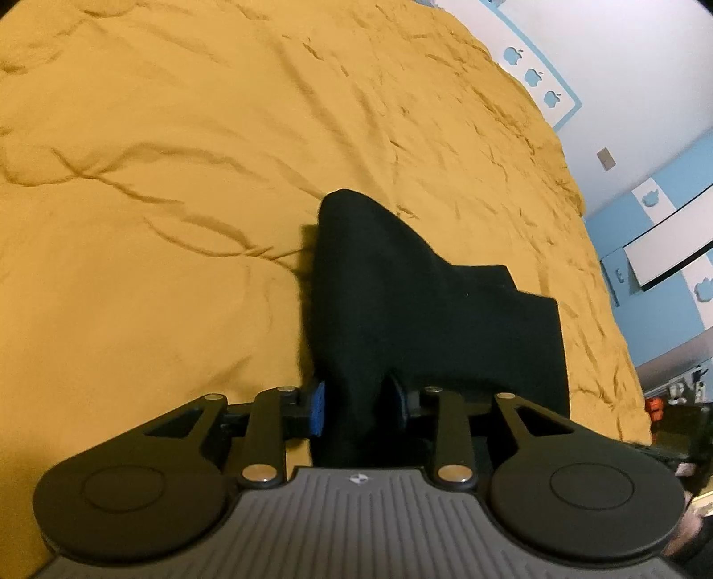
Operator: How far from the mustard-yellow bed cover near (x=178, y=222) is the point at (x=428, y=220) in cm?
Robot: 21.3
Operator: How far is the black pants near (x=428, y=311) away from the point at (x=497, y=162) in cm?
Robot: 56.0
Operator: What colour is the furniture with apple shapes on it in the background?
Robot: Light blue and white
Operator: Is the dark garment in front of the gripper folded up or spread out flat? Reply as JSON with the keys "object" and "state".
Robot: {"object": "dark garment", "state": "folded up"}
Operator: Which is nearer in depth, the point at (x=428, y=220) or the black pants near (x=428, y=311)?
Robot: black pants near (x=428, y=311)
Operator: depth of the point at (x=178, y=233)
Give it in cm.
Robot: 13.5
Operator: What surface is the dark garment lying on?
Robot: It is lying on a bed with a wrinkled mustard-yellow cover.
